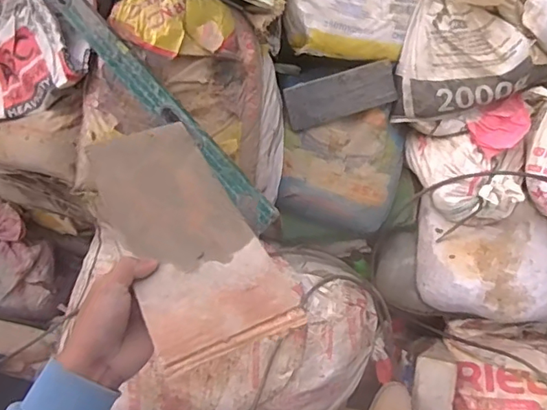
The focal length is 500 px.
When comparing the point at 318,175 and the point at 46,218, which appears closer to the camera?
the point at 318,175

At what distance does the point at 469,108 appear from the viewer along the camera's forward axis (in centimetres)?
128.1

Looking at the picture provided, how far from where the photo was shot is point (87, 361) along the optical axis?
0.426 metres

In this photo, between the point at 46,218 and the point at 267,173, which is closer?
the point at 267,173

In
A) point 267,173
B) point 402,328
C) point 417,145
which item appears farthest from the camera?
point 402,328

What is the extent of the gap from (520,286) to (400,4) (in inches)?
30.38

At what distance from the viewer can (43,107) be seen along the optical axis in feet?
4.087

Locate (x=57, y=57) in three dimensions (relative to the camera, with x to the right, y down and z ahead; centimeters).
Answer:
(-49.4, -33.9, 115.5)

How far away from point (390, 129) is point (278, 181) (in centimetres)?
33.7

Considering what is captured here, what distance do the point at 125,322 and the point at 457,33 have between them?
44.35 inches

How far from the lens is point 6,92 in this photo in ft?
4.169

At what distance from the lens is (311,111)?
50.49 inches

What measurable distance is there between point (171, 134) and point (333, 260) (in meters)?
0.857

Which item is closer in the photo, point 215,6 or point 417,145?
point 215,6

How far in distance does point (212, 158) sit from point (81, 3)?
1.572ft

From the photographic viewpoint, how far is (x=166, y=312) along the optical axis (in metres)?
0.440

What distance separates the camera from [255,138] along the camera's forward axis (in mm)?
1160

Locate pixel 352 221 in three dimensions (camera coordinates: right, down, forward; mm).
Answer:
(209, 44, 1336)

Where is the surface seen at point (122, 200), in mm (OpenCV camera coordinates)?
(-163, -5, 545)

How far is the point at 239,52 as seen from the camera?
1.153m

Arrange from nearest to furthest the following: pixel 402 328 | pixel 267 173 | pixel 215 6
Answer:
pixel 215 6 → pixel 267 173 → pixel 402 328

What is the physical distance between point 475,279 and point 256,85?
0.722 metres

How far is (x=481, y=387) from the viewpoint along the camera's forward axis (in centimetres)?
141.3
